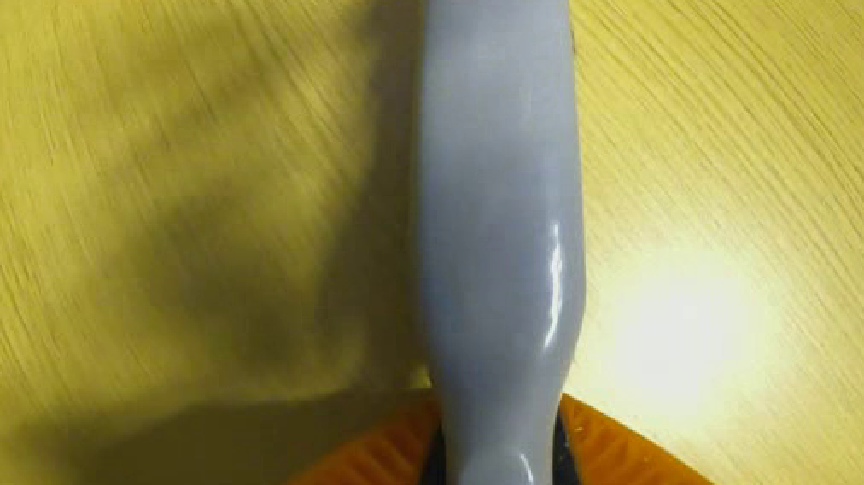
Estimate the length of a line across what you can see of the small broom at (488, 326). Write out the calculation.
True span ≈ 3.2 cm
Edge pixels: (426, 329), (579, 324)
Apparent span = √((579 - 426)² + (329 - 324)²) = 153 px
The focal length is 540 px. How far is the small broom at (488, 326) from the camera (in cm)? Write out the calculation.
Depth = focal length · true span / apparent span = 540 · 3.2 / 153 = 11.3 cm
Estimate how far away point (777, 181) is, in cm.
19.4
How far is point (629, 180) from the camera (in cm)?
18.7
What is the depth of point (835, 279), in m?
0.185
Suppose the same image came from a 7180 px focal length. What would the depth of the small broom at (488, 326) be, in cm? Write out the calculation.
Depth = focal length · true span / apparent span = 7180 · 3.2 / 153 = 150.2 cm
